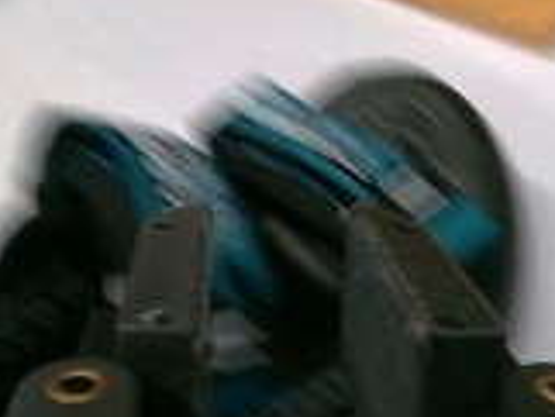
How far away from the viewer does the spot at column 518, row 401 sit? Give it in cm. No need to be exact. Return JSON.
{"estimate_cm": 7}
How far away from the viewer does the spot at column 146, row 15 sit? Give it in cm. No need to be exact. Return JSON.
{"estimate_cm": 31}
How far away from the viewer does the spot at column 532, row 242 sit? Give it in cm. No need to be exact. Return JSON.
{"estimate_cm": 21}
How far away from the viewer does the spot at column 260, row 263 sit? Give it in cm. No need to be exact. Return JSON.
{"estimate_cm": 16}
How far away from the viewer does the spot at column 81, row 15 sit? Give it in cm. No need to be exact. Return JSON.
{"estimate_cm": 32}
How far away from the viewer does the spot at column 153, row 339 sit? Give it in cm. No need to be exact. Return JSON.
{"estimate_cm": 7}
